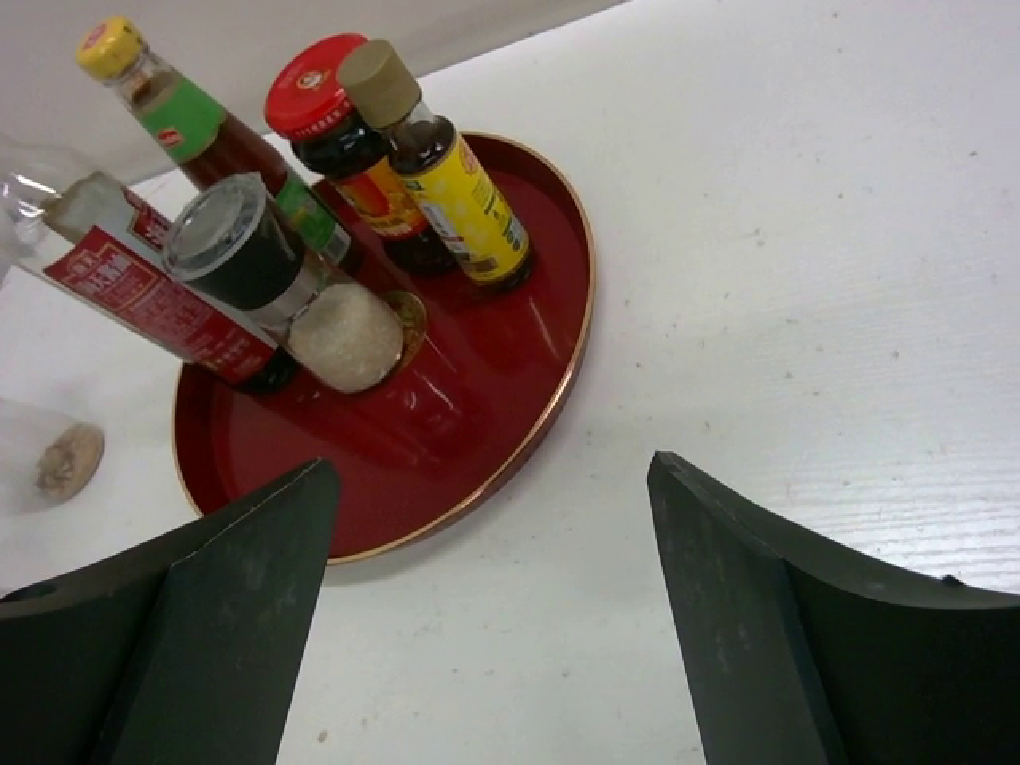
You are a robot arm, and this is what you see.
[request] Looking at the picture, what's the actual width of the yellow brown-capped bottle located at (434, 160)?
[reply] 3.6cm
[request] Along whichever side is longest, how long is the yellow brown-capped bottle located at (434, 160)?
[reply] 14.8cm
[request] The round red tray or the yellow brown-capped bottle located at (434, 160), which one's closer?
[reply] the yellow brown-capped bottle
